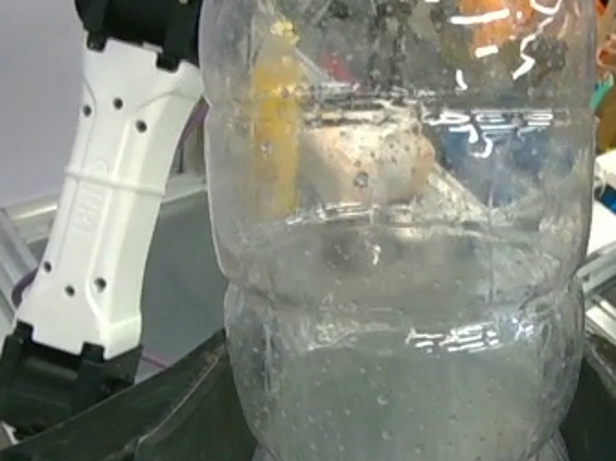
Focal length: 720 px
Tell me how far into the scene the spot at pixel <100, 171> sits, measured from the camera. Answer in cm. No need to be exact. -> About 45 cm.
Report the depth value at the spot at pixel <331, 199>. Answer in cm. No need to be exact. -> The depth is 9 cm.
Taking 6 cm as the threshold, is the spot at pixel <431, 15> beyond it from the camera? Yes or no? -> Yes.
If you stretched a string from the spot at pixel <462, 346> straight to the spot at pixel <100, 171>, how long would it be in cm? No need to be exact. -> ~39 cm
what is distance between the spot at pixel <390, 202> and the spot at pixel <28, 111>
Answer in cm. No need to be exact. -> Looks like 72 cm.
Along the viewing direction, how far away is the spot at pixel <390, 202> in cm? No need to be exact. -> It's 9 cm away.
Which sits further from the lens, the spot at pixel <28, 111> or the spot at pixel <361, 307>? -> The more distant is the spot at pixel <28, 111>.
